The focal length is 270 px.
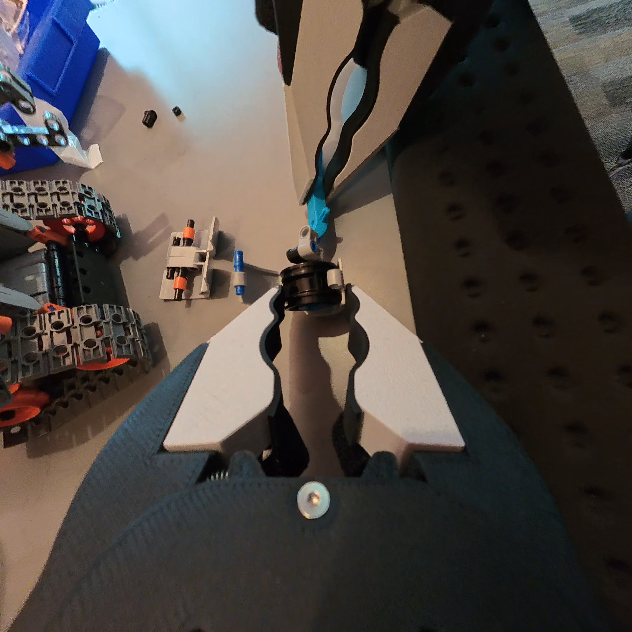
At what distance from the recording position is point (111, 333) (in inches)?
6.14

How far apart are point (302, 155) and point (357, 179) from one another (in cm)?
5.3

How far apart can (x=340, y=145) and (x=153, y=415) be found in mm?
162

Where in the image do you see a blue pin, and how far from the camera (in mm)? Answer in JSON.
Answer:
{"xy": [315, 248], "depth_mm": 135}

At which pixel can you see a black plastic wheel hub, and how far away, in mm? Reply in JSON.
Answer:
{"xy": [309, 285], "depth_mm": 130}

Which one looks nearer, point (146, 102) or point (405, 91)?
point (405, 91)

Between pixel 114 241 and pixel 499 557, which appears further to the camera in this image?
pixel 114 241

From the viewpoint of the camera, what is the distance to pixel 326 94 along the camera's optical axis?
0.124m

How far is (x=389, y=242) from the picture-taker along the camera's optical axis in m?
0.165

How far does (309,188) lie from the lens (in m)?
0.159

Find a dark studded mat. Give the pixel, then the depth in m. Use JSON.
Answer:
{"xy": [513, 273], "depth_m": 0.123}

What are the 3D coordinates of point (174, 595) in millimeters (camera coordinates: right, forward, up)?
(-21, 39, -41)

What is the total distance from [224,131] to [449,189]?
0.654ft

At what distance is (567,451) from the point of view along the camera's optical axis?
102mm

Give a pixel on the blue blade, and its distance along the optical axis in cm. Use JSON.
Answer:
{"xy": [316, 213], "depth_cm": 16.0}

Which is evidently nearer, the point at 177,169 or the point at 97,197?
the point at 97,197

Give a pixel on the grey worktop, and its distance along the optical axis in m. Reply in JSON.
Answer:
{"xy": [212, 171], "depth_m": 0.223}

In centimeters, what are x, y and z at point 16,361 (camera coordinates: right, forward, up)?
(-15.2, 13.5, -2.3)

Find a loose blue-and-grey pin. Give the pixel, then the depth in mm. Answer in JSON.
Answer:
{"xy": [238, 272], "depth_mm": 150}

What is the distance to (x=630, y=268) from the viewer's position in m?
0.113

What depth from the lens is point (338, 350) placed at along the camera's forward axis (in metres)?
0.156

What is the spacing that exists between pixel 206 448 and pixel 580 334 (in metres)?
0.147

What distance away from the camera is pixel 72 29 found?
282 millimetres
